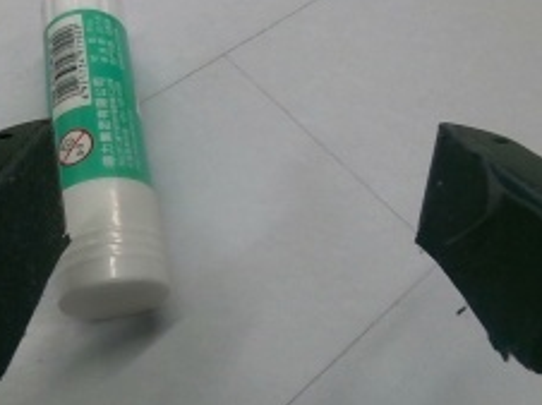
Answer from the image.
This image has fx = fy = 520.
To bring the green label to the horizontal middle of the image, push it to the right.
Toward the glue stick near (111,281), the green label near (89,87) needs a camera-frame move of 1.0 cm to the right, 4.6 cm down and 2.2 cm back.
